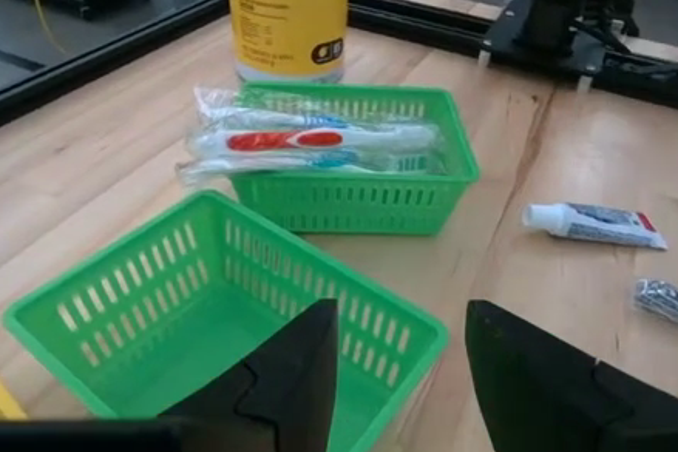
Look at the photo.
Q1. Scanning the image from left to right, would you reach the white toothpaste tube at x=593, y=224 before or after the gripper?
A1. after

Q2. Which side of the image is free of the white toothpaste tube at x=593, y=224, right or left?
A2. left

